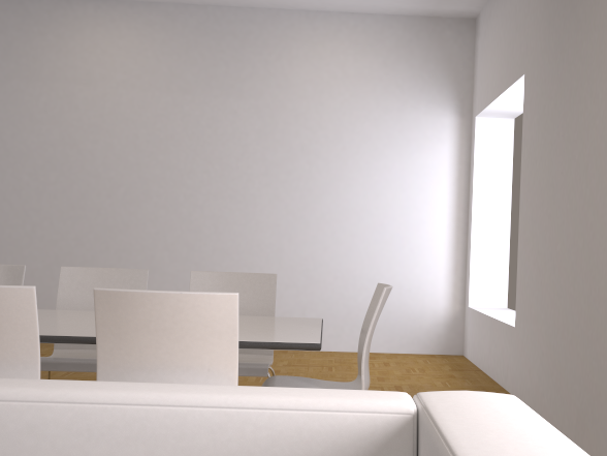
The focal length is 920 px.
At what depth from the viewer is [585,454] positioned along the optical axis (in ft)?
3.56

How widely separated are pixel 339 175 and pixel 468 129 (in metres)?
1.43

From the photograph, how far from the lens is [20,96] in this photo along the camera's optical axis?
31.5 feet

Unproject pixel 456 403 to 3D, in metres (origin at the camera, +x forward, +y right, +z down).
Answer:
(1.41, 0.24, 0.27)

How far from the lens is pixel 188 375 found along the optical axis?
3109 mm

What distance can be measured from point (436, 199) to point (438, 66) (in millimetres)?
1371

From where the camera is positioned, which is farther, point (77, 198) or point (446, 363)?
point (77, 198)

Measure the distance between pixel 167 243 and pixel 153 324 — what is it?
6511mm

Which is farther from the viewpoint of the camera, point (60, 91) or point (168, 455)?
point (60, 91)

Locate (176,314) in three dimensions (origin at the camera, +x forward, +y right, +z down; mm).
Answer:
(3052, -417, 286)

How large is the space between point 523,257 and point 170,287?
414cm

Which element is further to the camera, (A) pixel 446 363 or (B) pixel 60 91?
(B) pixel 60 91

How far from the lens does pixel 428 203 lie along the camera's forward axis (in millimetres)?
9454

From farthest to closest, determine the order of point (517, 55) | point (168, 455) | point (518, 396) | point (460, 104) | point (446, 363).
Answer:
point (460, 104)
point (446, 363)
point (517, 55)
point (518, 396)
point (168, 455)

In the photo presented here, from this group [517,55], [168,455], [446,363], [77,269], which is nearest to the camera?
[168,455]

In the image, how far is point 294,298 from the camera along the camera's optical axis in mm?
9472

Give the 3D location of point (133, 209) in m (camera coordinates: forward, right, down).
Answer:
(9.53, -1.72, -0.19)

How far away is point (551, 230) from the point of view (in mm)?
5847

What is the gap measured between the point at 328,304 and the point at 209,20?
3.15m

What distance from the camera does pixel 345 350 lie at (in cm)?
945

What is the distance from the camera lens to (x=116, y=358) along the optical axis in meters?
3.12

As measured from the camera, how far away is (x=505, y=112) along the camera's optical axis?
8.82 metres

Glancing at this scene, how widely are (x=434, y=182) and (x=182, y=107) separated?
8.84 ft
